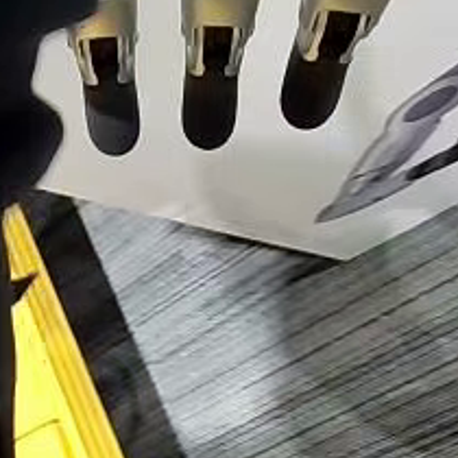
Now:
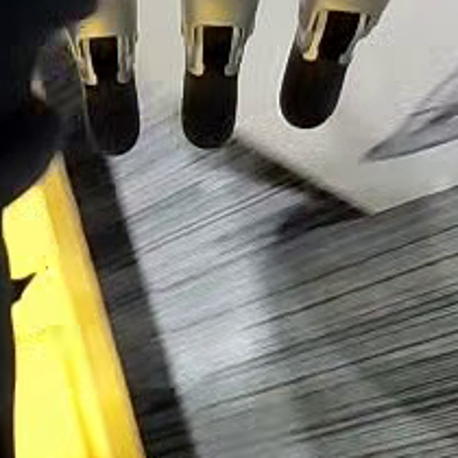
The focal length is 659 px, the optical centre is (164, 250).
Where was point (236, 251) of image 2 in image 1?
[224, 313]
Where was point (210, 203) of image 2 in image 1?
[192, 270]
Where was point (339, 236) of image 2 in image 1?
[319, 285]
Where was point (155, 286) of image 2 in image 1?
[151, 358]
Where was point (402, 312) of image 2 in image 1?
[391, 352]
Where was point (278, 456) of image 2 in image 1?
out of view
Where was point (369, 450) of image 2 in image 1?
out of view
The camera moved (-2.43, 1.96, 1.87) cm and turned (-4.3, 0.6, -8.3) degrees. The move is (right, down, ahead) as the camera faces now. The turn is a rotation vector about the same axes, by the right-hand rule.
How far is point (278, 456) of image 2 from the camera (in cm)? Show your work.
In image 1: out of view, so can't triangulate
Depth ≈ 61.3 cm
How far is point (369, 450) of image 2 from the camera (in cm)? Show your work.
In image 1: out of view, so can't triangulate
Depth ≈ 56.9 cm
